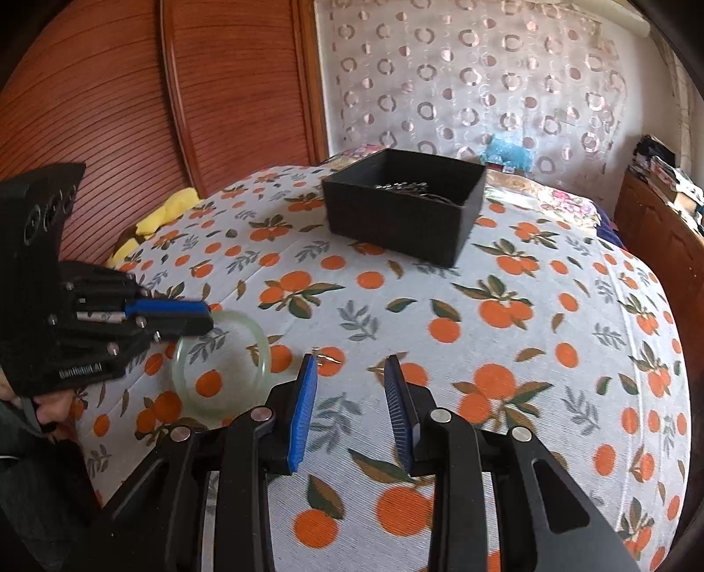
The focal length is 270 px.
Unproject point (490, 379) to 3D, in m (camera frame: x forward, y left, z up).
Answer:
(0.138, -0.082, -0.048)

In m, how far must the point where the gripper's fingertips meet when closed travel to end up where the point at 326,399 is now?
0.03

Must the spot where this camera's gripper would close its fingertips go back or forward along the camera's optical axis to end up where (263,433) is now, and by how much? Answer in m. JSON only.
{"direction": "back", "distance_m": 0.058}

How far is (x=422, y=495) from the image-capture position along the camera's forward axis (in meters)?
0.10

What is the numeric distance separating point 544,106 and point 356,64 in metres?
1.44

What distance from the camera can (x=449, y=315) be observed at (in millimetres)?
177

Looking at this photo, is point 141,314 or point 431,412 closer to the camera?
point 431,412

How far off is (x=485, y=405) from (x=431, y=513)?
0.217 feet

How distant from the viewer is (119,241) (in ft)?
1.59

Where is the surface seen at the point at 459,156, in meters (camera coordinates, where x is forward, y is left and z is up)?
(1.741, -0.824, 1.066)

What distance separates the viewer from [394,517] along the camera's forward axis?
0.09 m

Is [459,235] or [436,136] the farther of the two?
[436,136]

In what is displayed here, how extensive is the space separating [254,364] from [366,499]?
10.6 centimetres

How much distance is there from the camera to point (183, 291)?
223mm

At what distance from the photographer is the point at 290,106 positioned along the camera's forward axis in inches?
40.70

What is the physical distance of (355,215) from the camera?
230mm

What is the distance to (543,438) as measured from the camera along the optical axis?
0.11 m

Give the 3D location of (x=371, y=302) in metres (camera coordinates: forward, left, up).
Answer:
(0.192, -0.015, -0.004)

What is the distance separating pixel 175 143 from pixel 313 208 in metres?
0.79

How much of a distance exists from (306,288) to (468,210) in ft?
0.46

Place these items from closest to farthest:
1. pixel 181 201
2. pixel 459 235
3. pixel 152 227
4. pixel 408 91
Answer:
pixel 459 235, pixel 152 227, pixel 181 201, pixel 408 91

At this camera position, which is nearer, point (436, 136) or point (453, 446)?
point (453, 446)

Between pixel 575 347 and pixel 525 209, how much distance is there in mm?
207

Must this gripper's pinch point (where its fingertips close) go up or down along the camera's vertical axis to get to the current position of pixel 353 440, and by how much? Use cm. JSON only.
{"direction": "down", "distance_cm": 3.7}

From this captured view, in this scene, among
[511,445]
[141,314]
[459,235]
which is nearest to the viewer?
[511,445]

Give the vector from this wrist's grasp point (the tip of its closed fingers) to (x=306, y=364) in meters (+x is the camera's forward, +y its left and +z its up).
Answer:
(-0.020, 0.019, 0.008)

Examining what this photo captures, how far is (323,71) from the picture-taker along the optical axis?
5.507 feet
